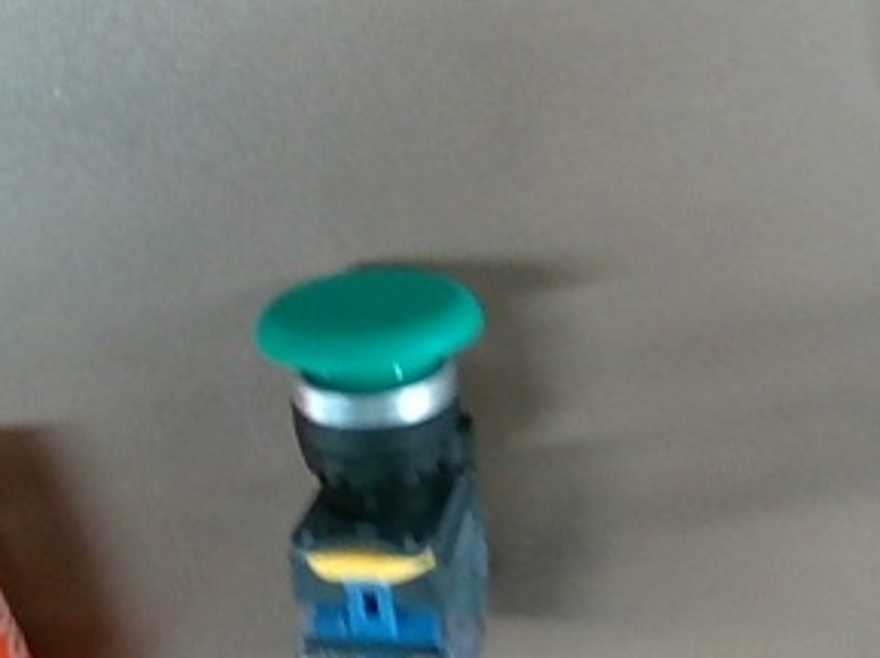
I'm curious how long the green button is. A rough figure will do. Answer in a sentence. I'd say 4 centimetres.
